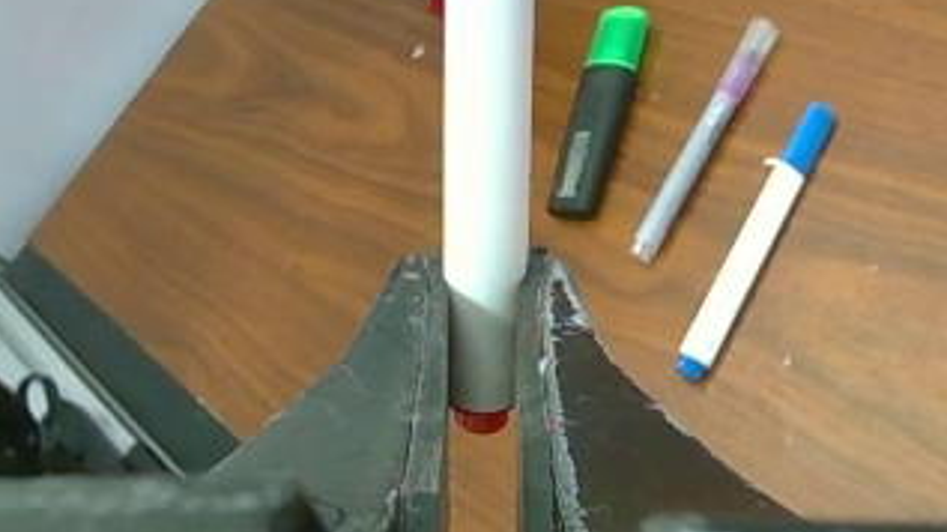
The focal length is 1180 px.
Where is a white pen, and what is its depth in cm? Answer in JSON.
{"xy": [793, 168], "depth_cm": 46.8}
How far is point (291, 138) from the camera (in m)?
0.669
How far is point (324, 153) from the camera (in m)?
0.647
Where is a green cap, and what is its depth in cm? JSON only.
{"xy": [622, 34], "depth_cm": 54.5}
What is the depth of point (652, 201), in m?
0.497
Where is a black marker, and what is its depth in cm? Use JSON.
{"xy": [601, 109], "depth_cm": 53.1}
